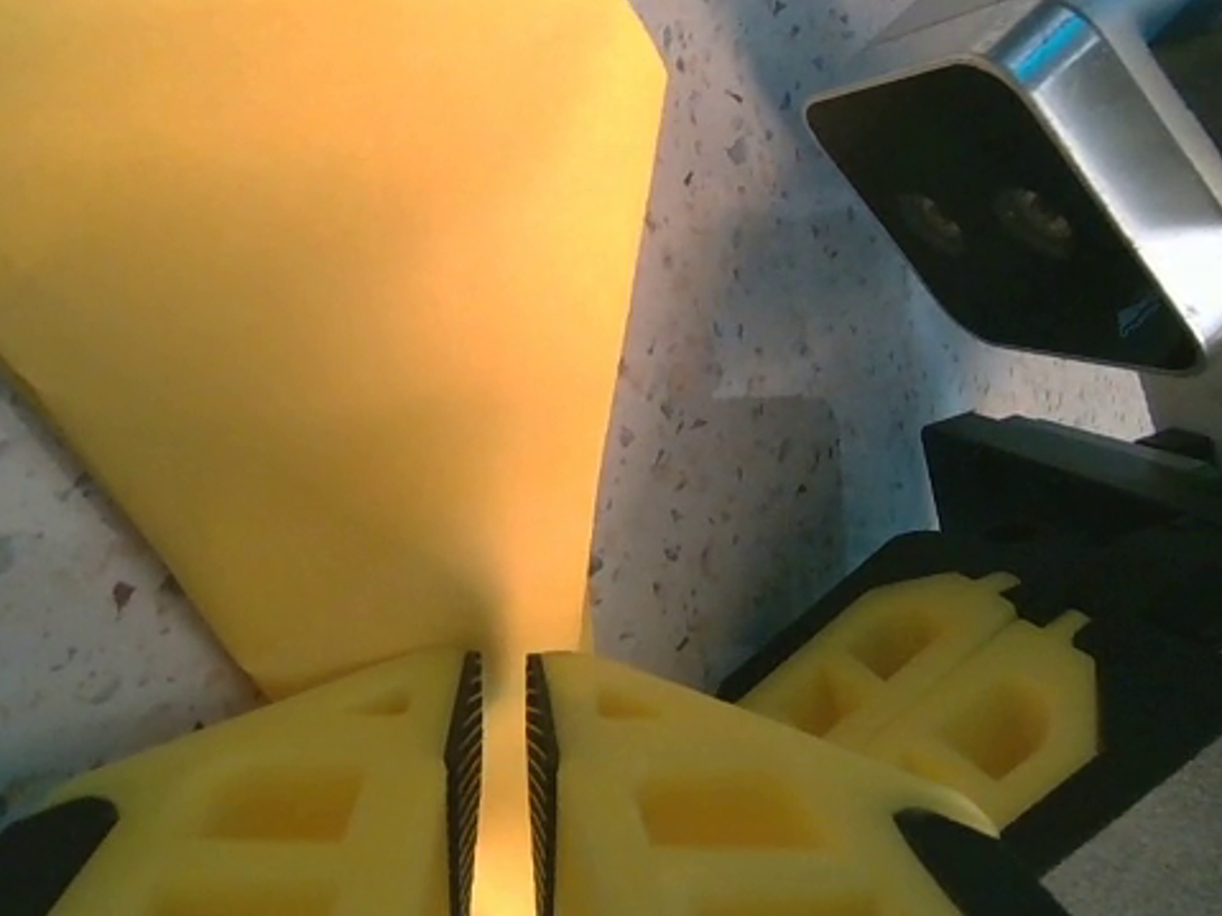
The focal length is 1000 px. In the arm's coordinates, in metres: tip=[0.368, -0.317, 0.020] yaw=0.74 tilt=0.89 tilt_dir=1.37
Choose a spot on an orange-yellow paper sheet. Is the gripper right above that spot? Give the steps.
Orange-yellow paper sheet: pixel (210, 42)
Going straight down, the gripper lands at: (479, 689)
Error right in the image ≈ -0.029 m
Error up in the image ≈ 0.055 m
Image right, in the arm's axes = (cos(yaw), sin(yaw)) = (cos(0.74), sin(0.74)) = (0.738, 0.674)
Image up, in the arm's axes = (-sin(yaw), cos(yaw)) = (-0.674, 0.738)
Move = error right × image right + error up × image up = -0.029 × (0.738, 0.674) + 0.055 × (-0.674, 0.738) = (-0.058, 0.021) m
Target = tip + move = (0.368, -0.317) + (-0.058, 0.021) = (0.310, -0.296) m
Length of the move = √((-0.058)² + 0.021²) = 0.062 m
Lined up (within 0.02 m)? 0.062 ≥ 0.02, so no
